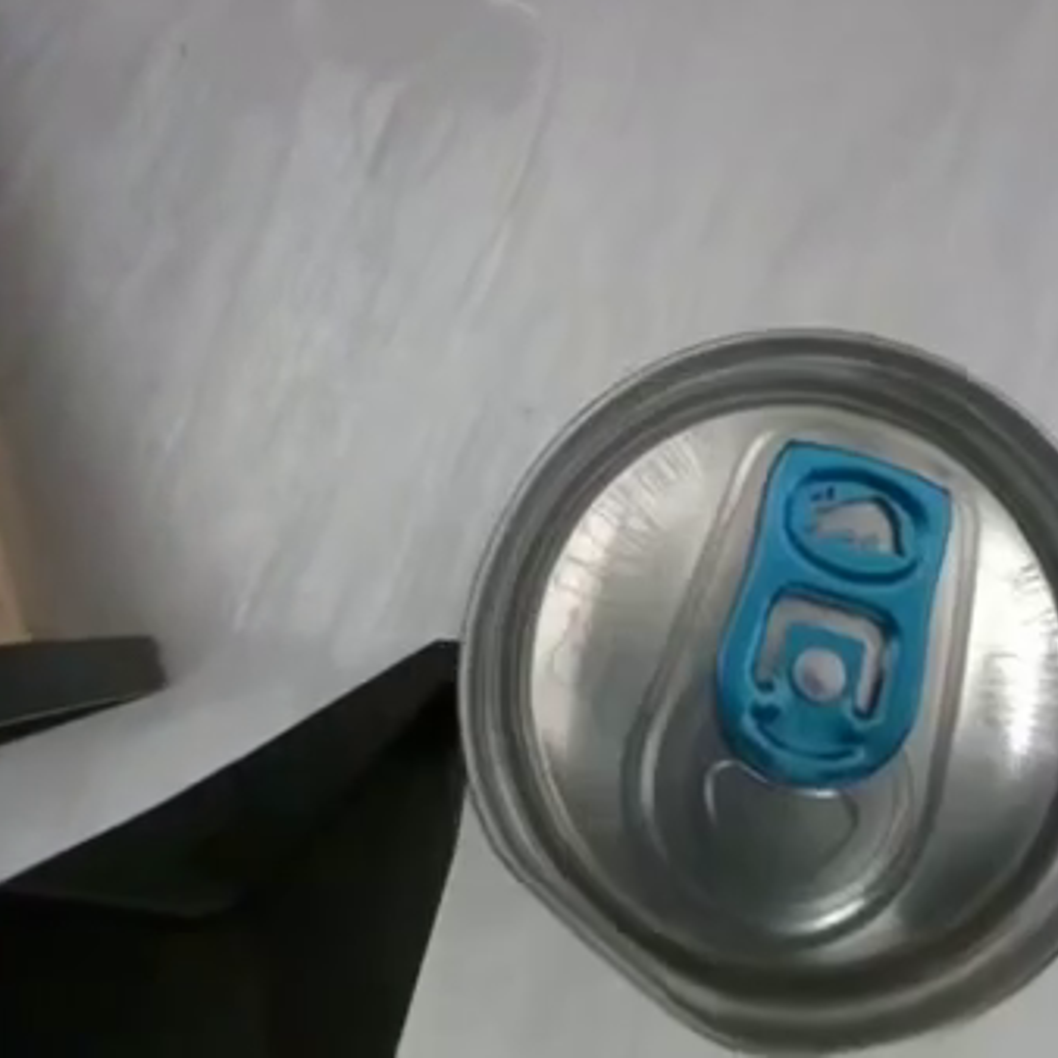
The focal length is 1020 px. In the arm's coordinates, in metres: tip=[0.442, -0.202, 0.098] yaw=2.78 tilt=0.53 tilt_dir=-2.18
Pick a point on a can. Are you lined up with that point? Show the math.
Can: at (809, 702)
Spot straight below the gripper: (719, 680)
Gap right in the image ≈ -0.001 m
Gap up in the image ≈ -0.001 m
Image right, in the arm's axes = (cos(yaw), sin(yaw)) = (cos(2.78), sin(2.78)) = (-0.935, 0.354)
Image up, in the arm's axes = (-sin(yaw), cos(yaw)) = (-0.354, -0.935)
Move = gap right × image right + gap up × image up = -0.001 × (-0.935, 0.354) + (-0.001) × (-0.354, -0.935) = (0.001, 0.001) m
Target = tip + move = (0.442, -0.202) + (0.001, 0.001) = (0.443, -0.201) m
Length of the move = √(0.001² + 0.001²) = 0.001 m
Lined up (within 0.02 m)? 0.001 < 0.02, so yes
